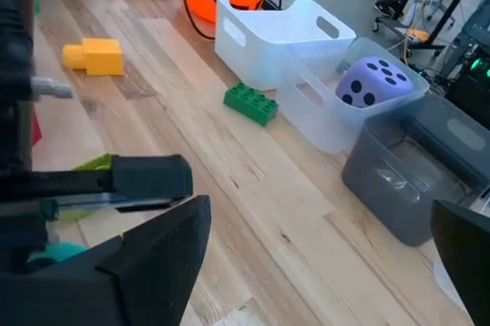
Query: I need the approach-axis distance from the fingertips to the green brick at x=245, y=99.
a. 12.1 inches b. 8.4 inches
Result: a.
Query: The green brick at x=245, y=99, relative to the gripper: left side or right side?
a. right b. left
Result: b.
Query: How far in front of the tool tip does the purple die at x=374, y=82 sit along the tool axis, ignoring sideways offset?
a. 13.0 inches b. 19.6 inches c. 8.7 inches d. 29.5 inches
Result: a.
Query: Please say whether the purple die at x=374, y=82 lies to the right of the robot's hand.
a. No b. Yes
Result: b.
